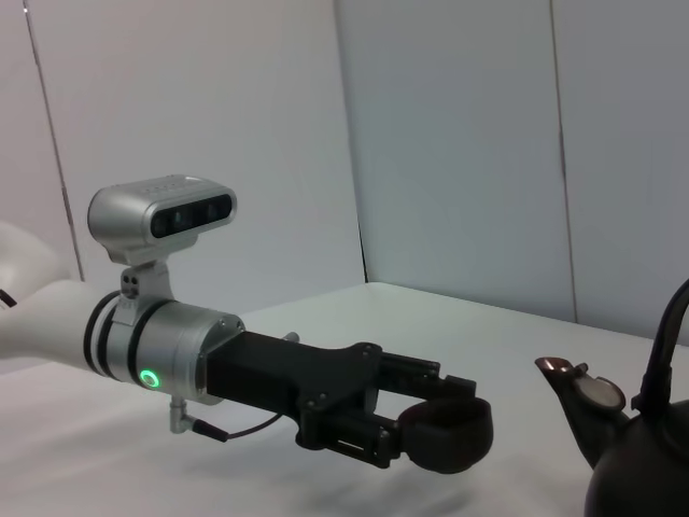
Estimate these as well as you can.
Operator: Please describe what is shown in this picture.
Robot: A robotic arm with a mounted camera holds a small dark cup in its black gripper above a white surface, with part of a dark, spouted vessel visible at the right and pale panels in the background.
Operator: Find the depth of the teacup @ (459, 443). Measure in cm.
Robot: The camera sees the teacup @ (459, 443) at a depth of 31.3 cm.
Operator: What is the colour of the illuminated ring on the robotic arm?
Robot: The illuminated ring is green.
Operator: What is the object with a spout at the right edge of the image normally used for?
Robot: Brewing and pouring tea.
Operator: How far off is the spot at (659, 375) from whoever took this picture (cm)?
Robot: Measured from the camera, the spot at (659, 375) is 27.2 cm away.
